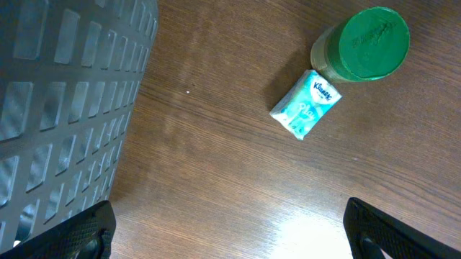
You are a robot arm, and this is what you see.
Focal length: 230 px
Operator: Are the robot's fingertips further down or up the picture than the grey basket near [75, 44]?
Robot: The robot's fingertips are further down in the picture.
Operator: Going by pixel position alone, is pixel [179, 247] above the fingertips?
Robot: No.
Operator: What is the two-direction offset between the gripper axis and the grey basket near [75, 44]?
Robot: Move the gripper 8.0 cm to the left and 5.9 cm up.
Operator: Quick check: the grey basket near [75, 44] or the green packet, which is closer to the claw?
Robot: Closer one's the grey basket.
